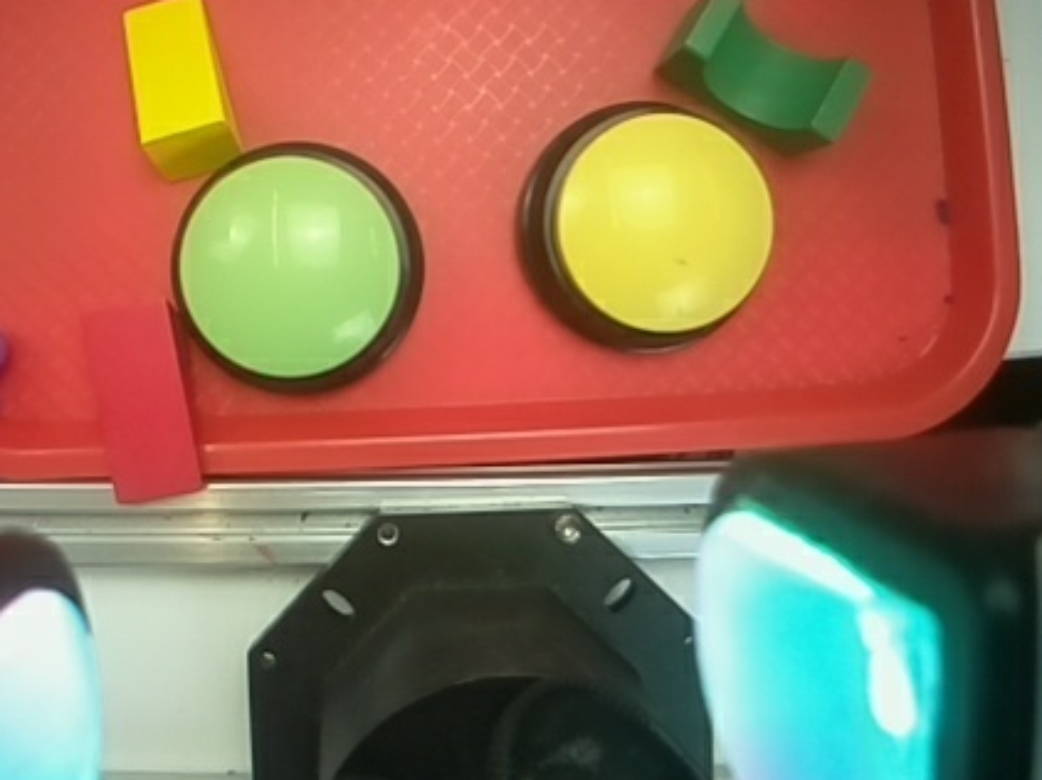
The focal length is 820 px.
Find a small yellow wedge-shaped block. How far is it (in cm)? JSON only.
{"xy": [181, 85], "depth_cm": 27.3}
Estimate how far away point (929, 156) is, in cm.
29.6
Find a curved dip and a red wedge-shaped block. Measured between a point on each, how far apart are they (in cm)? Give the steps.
Curved dip: pixel (766, 67), depth: about 27.8 cm
Red wedge-shaped block: pixel (144, 406), depth: about 26.6 cm
Offset in the image plane: about 24.0 cm
Depth offset = 27.8 - 26.6 = 1.2 cm
Total distance = sqrt(offset in the image plane^2 + depth offset^2) = sqrt(24.0^2 + 1.2^2) = 24.0 cm
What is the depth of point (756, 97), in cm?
27.7
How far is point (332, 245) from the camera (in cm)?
25.7
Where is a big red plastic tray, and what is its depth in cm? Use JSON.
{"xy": [450, 425], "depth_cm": 28.5}
